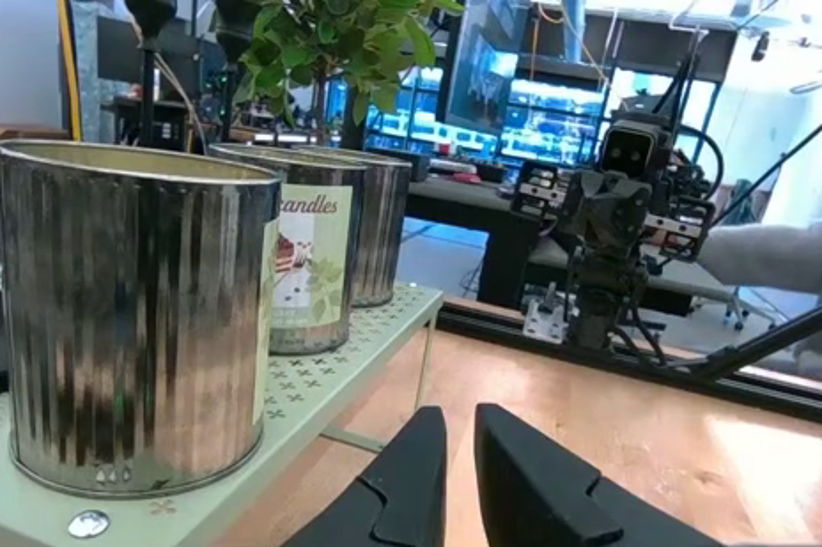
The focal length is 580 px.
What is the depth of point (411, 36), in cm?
49.4
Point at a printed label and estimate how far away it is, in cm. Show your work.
Position in the image: (312, 239)
Edges: (305, 325), (317, 186)
Span in the image = sqrt((317 - 305)**2 + (325 - 186)**2) = 140 px
Actual span ~ 6.4 cm
Distance from the camera = focal length * actual span / span in the image = 580 * 6.4 / 140 = 26.5 cm
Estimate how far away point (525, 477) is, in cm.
7.5
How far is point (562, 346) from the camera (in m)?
0.728
